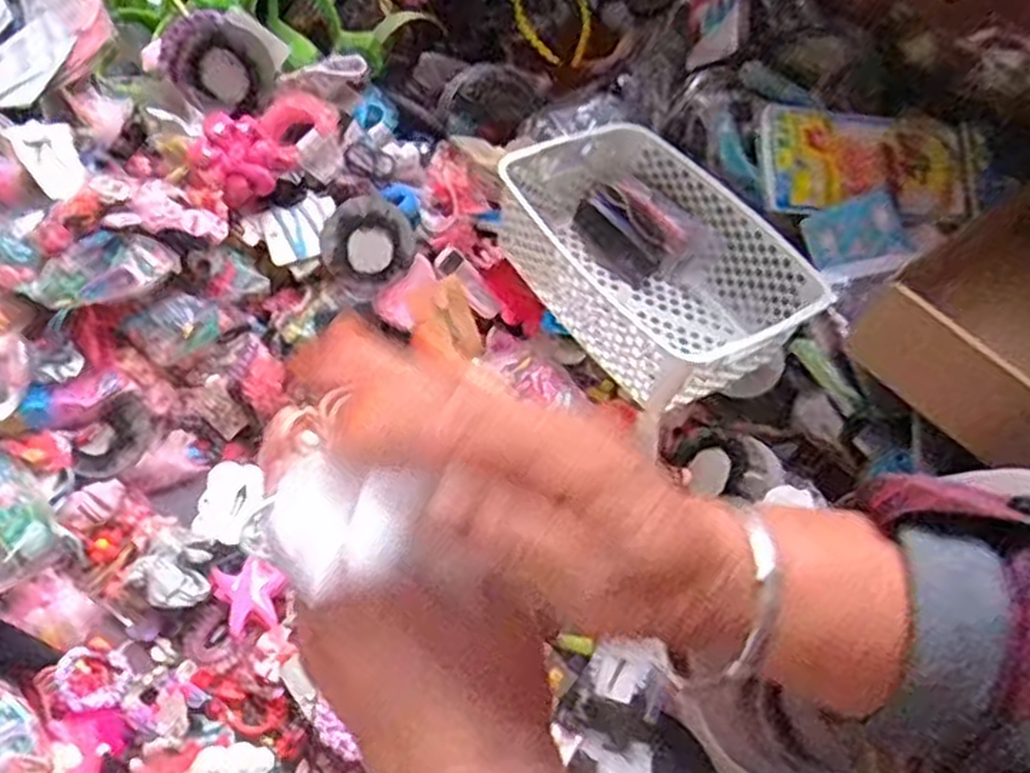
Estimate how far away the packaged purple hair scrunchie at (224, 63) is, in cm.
83.6
